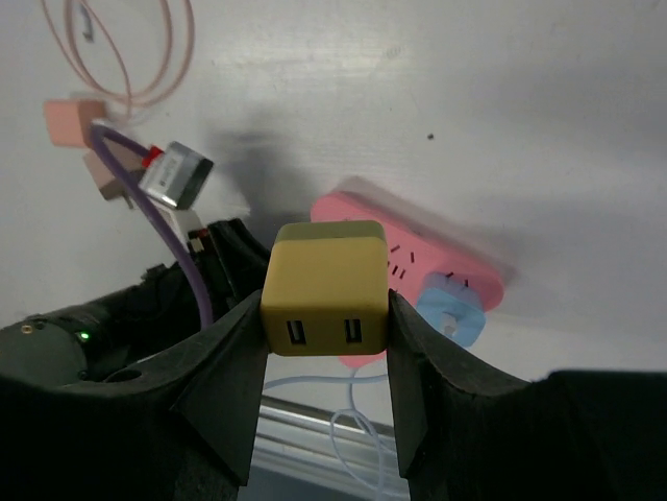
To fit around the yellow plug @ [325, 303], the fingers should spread 3.9 centimeters.
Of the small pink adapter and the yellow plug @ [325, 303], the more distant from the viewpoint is the small pink adapter.
